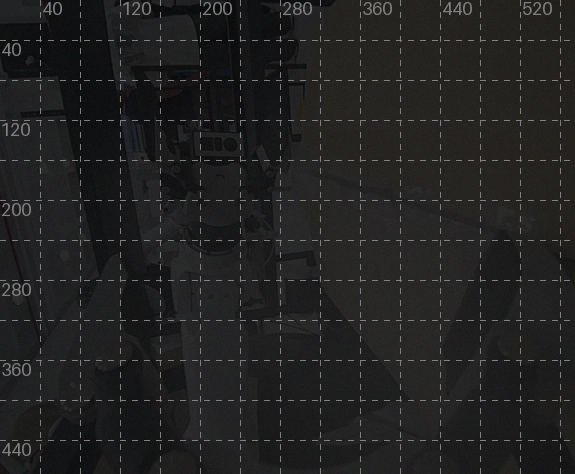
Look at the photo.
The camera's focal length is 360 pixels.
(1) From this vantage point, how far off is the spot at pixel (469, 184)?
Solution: 12.1 centimetres
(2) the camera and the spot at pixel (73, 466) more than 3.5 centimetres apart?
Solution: yes
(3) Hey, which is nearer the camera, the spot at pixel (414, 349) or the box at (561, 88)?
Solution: the box at (561, 88)
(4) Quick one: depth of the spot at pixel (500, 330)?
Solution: 7.4 centimetres
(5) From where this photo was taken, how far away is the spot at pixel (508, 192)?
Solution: 10.3 centimetres
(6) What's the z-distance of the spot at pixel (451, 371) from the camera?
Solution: 8.0 centimetres
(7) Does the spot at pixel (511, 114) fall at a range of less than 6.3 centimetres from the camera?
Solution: no
